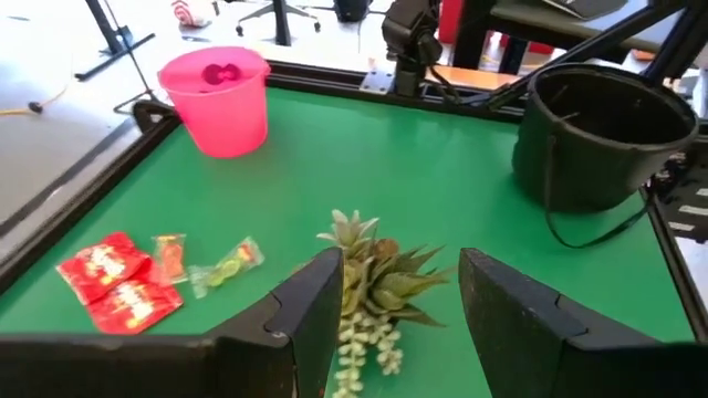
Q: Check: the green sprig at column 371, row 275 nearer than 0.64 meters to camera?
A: Yes
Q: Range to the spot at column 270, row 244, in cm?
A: 43.1 centimeters
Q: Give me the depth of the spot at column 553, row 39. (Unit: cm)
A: 78.0 centimeters
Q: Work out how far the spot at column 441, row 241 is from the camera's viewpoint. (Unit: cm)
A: 43.7 centimeters
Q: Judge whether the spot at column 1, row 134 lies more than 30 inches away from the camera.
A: Yes
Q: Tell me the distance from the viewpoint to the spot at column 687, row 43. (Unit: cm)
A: 45.9 centimeters
